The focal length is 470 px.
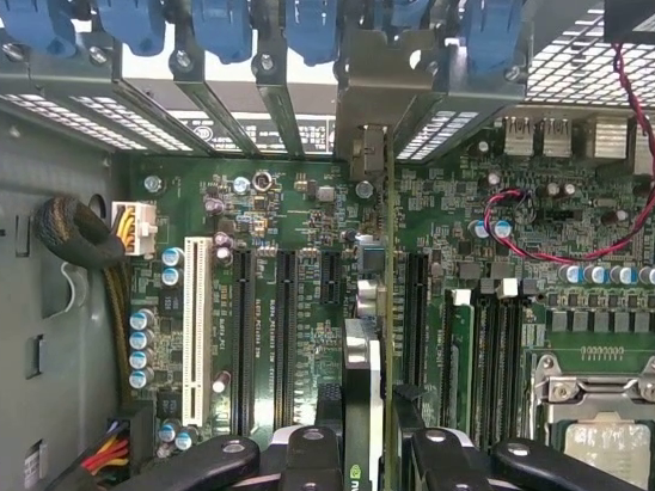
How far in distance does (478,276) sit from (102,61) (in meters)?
0.177

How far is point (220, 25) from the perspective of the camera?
102 millimetres

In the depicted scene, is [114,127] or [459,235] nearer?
[114,127]

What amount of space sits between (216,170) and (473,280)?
0.440 ft

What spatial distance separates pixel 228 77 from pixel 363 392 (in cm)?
9.3

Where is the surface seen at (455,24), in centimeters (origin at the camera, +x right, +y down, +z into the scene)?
(3.0, -5.2, 11.0)

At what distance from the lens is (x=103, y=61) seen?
0.116m

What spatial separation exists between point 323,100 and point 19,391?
0.139m

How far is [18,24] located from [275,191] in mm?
131

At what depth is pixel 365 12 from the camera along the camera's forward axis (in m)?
0.110

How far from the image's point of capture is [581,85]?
16.3cm

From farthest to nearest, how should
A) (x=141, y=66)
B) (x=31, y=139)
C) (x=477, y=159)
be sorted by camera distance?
(x=477, y=159) → (x=31, y=139) → (x=141, y=66)

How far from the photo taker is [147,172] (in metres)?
0.225

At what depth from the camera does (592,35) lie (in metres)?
0.120

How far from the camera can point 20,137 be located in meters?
0.156

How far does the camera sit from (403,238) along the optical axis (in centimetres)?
22.7

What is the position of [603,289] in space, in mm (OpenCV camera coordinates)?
(136, 22, 225)

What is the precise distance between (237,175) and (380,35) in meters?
0.127

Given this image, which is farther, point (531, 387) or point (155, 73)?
point (531, 387)

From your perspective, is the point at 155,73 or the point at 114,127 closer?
the point at 155,73

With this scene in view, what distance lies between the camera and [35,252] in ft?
0.548

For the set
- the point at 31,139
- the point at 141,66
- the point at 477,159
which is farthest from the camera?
the point at 477,159

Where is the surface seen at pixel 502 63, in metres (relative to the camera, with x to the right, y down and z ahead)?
(0.041, -0.043, 0.109)
